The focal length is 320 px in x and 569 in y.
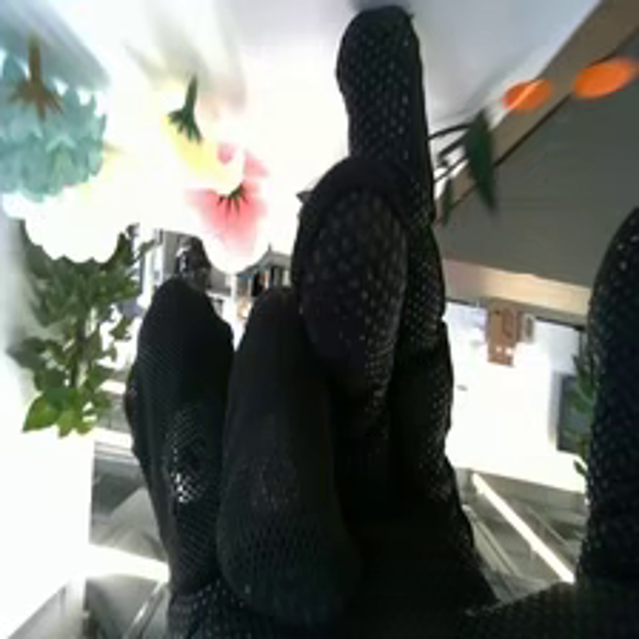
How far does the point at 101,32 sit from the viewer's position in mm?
120

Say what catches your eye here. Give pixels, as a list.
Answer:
- pink flower (232, 212)
- yellow flower (192, 129)

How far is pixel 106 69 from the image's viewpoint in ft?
0.441

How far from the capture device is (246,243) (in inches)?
7.45

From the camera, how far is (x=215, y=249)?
0.610 ft

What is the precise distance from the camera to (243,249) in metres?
0.188

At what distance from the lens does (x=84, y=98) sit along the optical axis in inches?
5.49

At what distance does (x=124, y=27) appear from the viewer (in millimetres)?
115
